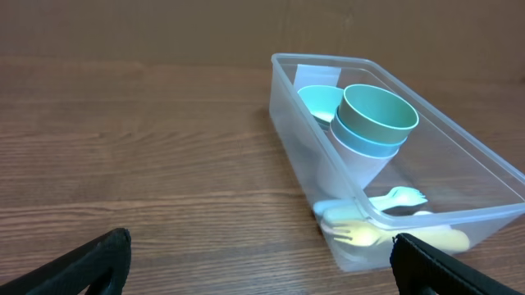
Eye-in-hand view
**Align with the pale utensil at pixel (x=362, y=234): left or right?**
Right!

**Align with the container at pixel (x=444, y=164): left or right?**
Right!

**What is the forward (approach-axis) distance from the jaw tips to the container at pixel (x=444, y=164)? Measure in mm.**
About 212 mm along the axis.

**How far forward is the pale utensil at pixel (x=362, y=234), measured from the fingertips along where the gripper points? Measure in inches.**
About 3.6 in.

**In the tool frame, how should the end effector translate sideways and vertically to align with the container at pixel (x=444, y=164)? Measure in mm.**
Go 222 mm right and 87 mm down.

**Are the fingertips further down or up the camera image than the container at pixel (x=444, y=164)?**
The fingertips are further down in the camera image.

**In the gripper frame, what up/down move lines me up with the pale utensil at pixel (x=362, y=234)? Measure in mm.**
Shift 84 mm down.

